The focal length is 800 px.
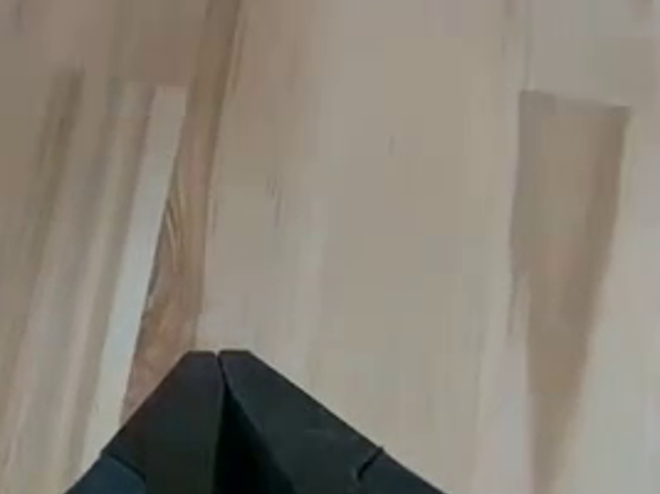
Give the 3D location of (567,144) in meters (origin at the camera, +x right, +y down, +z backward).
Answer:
(0.065, -0.029, -0.247)

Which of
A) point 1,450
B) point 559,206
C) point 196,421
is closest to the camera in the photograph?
point 196,421

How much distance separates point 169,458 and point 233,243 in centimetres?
14.8

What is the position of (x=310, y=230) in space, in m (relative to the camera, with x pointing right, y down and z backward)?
(-0.006, -0.004, -0.223)

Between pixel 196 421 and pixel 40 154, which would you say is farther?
pixel 40 154

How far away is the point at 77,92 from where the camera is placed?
0.733 feet

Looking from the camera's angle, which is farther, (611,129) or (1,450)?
(611,129)

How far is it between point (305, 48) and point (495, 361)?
4.08 inches

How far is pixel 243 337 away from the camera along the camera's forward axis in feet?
0.688

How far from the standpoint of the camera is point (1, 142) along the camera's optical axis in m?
0.214

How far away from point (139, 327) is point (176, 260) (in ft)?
0.068

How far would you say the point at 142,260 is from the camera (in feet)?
0.692

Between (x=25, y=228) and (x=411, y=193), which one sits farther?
(x=411, y=193)

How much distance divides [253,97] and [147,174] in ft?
0.128

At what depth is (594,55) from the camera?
0.848 ft

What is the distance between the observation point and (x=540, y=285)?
0.231 m

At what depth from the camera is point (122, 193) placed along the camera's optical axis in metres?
0.216

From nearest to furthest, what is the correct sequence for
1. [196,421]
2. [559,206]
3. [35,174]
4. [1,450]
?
[196,421], [1,450], [35,174], [559,206]

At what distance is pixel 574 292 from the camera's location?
232 mm

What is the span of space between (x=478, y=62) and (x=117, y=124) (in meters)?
0.108

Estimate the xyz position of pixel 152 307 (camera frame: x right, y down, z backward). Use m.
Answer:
(-0.047, 0.016, -0.207)

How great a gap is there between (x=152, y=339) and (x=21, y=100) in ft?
0.264

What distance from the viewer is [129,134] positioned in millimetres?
222
